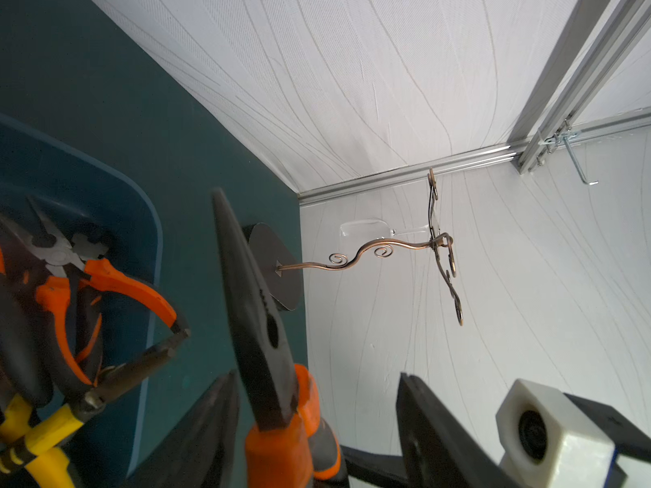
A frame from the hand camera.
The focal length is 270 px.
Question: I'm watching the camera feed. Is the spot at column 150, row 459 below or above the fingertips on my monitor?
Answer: below

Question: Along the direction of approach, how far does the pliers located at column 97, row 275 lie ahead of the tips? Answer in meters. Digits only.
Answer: 0.109

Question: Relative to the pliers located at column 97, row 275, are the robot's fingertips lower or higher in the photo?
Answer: lower

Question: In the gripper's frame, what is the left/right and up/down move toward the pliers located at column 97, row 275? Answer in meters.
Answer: left 0.167, then down 0.030

